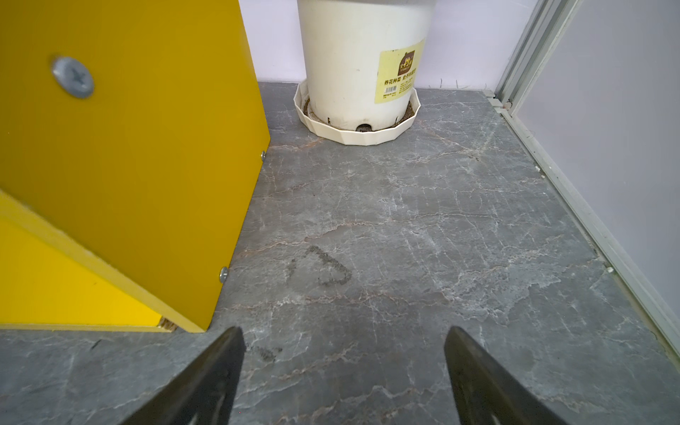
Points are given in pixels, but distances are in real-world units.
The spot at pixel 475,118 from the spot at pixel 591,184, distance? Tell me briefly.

I get 15.2 centimeters.

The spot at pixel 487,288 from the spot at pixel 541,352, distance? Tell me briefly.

I get 4.5 centimeters.

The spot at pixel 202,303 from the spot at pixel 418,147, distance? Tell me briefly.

I get 25.4 centimeters.

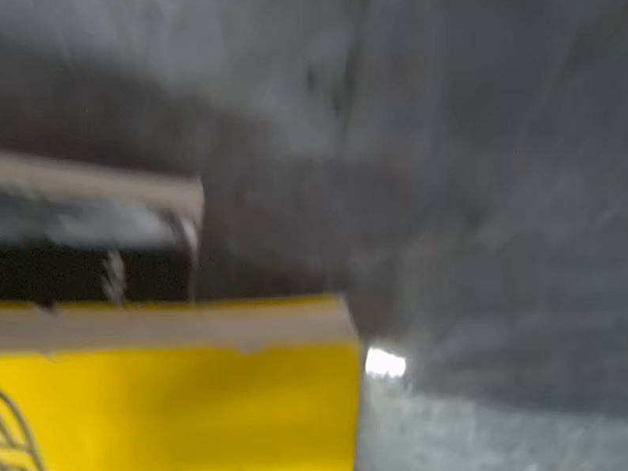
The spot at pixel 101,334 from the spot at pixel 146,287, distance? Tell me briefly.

I get 1.4 centimeters.

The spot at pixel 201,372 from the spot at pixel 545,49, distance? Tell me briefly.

I get 8.3 centimeters.

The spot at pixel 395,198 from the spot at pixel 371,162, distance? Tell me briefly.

I get 0.9 centimeters.

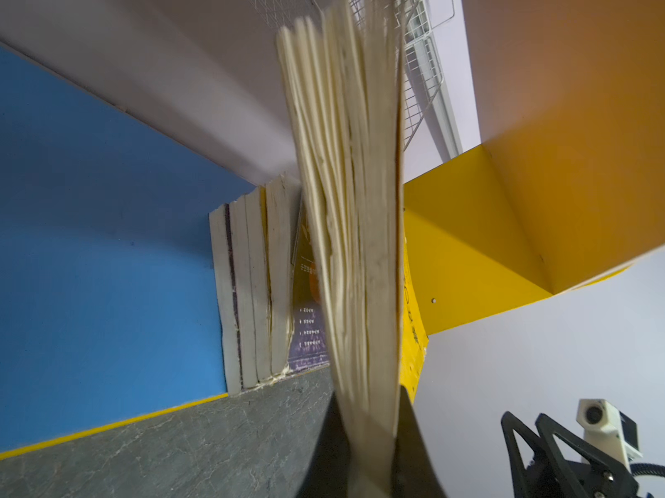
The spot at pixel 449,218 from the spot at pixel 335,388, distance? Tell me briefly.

I get 33.7 centimeters.

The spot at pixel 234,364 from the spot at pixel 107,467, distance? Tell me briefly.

I get 16.0 centimeters.

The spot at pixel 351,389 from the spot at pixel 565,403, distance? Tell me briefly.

I get 74.7 centimeters.

